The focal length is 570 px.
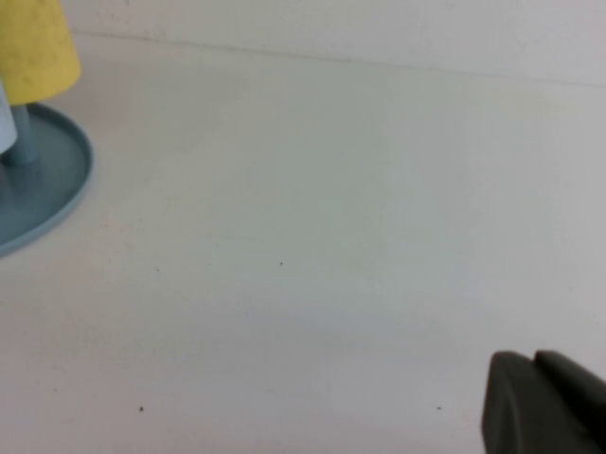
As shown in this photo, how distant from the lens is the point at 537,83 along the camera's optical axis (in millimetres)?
587

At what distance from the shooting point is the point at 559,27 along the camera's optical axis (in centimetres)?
57.3

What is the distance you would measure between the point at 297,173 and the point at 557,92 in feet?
1.038

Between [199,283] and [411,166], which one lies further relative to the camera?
[411,166]

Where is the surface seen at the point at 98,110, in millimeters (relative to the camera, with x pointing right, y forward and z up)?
(-158, 452, 101)

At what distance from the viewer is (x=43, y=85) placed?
33.6 cm

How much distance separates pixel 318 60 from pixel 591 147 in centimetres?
26.2

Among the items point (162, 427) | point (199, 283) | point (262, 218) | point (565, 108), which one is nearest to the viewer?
point (162, 427)

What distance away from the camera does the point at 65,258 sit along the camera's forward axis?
0.329 meters

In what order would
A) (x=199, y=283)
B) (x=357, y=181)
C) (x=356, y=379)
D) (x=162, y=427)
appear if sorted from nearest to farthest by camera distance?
(x=162, y=427)
(x=356, y=379)
(x=199, y=283)
(x=357, y=181)

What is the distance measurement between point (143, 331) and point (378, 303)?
0.430ft

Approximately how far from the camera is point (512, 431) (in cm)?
9.8

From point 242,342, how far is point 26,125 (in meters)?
0.209

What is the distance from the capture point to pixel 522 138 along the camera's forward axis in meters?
0.500

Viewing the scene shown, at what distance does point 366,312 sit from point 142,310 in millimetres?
123

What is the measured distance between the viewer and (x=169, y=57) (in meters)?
0.534

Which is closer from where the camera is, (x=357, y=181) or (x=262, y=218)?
(x=262, y=218)

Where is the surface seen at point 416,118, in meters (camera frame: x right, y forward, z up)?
(0.101, 0.506, 0.106)

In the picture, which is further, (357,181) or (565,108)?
(565,108)

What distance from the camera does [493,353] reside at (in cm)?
31.3

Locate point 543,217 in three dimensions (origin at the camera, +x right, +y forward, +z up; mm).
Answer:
(174, 416, 16)

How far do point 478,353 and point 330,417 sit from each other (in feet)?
0.309

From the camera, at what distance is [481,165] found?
45.9 cm
